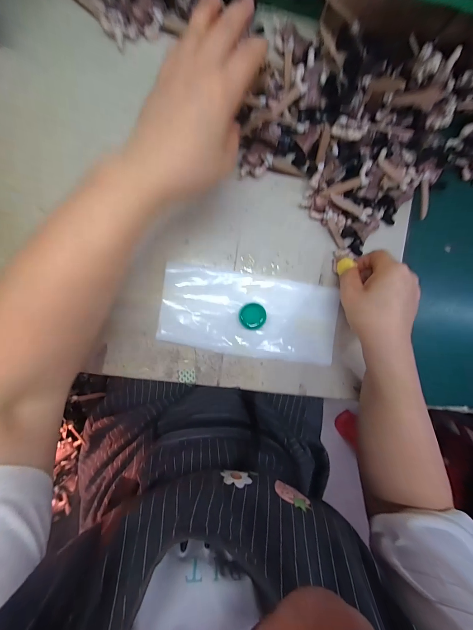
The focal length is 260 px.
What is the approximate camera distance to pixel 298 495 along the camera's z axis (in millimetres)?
286

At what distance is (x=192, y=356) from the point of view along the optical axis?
0.31m

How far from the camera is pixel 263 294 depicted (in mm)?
319

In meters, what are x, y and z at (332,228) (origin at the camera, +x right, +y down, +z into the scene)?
(0.115, -0.104, 0.312)

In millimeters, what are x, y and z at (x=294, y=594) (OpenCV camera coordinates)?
(42, 204, 190)

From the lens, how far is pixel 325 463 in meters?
0.47

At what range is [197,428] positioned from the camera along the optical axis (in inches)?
15.74

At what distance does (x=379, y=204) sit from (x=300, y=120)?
13.3 centimetres

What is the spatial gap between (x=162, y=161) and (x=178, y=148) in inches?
0.56

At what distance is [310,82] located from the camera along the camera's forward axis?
275 mm

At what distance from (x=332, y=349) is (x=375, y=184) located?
199 millimetres

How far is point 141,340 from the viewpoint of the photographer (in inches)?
11.97

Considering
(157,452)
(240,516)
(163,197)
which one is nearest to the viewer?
(163,197)

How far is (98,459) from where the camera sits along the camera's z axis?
1.338 ft

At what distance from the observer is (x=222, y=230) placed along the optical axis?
308 millimetres

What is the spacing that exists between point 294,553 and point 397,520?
0.12 meters

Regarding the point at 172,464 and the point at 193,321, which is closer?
the point at 193,321

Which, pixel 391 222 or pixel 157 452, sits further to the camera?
pixel 157 452

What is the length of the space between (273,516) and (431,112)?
46.0cm

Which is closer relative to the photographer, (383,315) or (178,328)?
(383,315)

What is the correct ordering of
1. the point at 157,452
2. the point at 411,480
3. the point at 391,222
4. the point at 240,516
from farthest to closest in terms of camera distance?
the point at 157,452, the point at 391,222, the point at 411,480, the point at 240,516

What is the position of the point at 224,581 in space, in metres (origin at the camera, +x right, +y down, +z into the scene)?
(-0.009, 0.200, 0.196)

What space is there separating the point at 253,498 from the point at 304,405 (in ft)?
0.83
